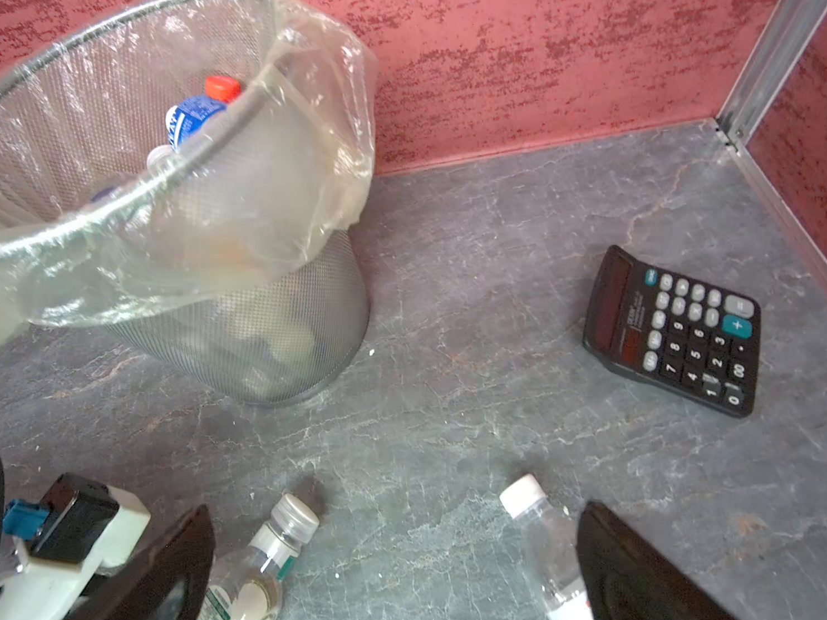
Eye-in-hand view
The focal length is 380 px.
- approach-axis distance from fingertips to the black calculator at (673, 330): 0.238 m
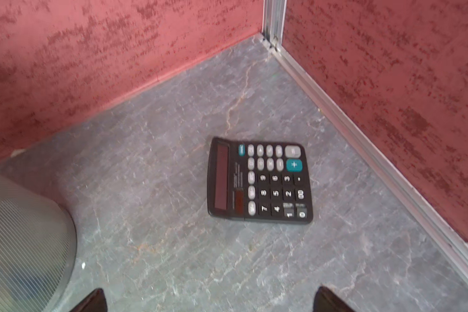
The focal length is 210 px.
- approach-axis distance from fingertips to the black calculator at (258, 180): 0.212 m
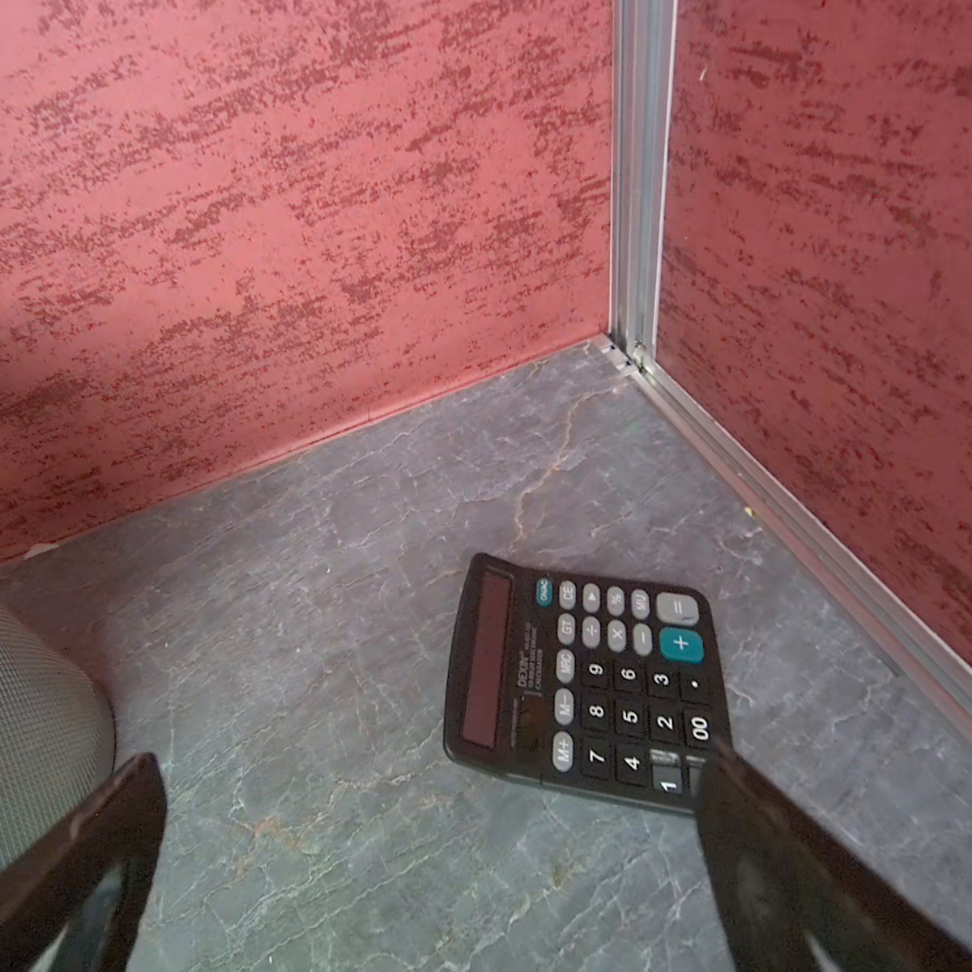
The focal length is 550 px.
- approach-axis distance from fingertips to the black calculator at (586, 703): 0.146 m
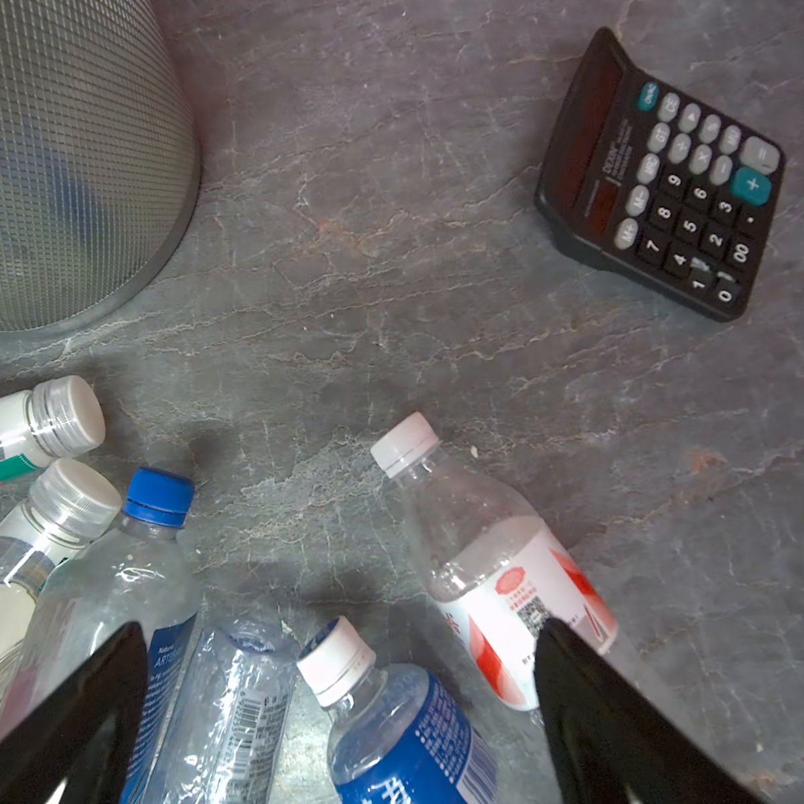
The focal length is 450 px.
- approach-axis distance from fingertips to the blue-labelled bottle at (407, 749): 0.038 m
